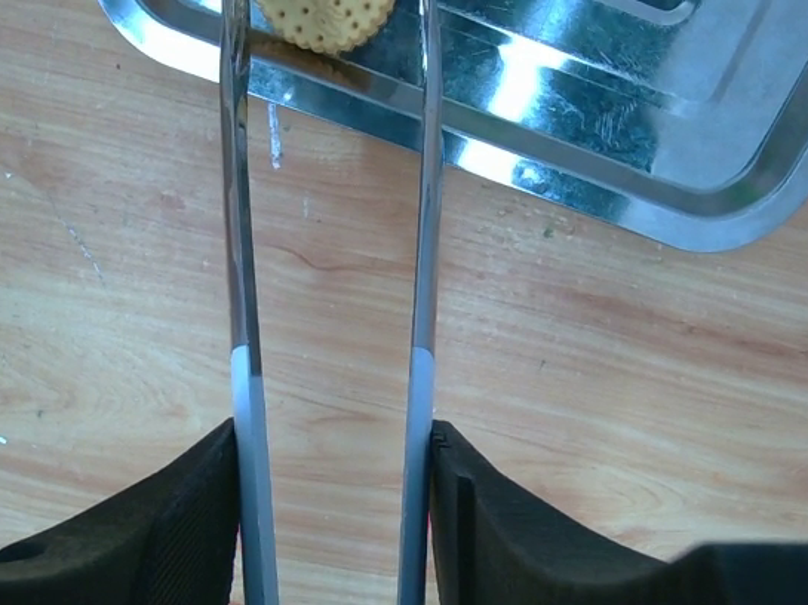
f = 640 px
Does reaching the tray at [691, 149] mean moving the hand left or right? right
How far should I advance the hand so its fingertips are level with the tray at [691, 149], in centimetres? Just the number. 11.9
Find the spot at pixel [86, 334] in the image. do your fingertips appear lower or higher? lower
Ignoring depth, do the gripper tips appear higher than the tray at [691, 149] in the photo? no
